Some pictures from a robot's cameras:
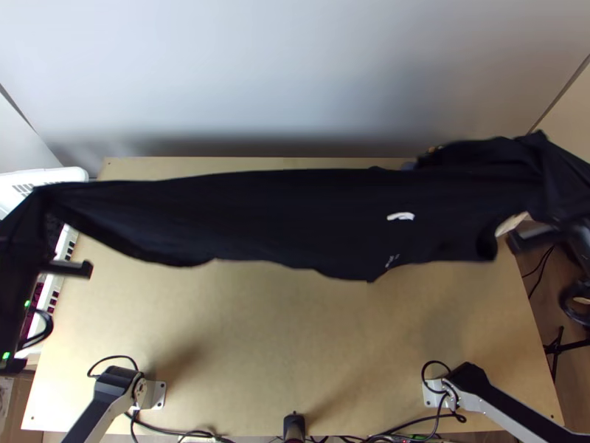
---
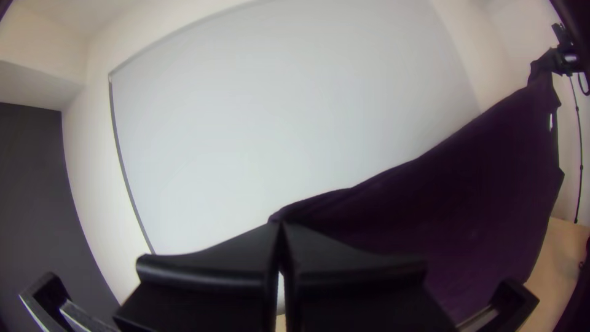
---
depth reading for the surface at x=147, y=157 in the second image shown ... 824 mm
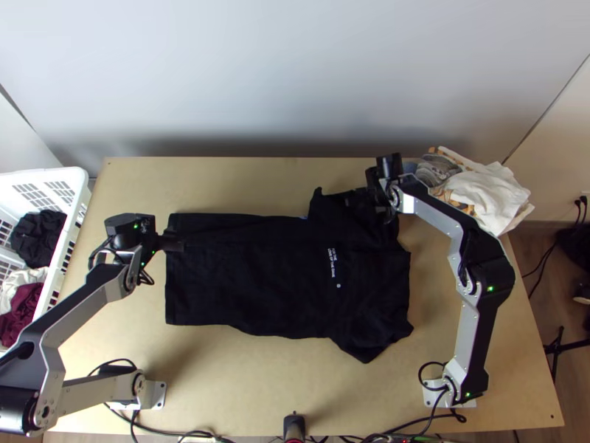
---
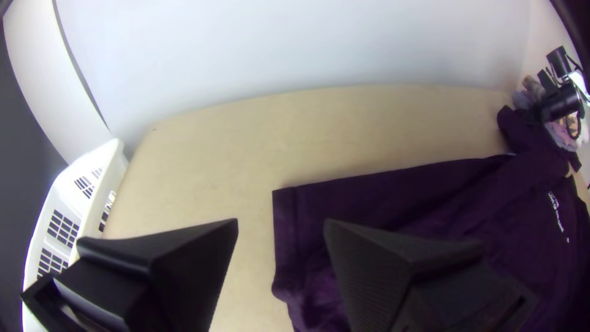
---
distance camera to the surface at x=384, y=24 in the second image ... 747 mm
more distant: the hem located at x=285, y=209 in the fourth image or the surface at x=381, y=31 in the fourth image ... the surface at x=381, y=31 in the fourth image
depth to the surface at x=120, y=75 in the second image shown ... 812 mm
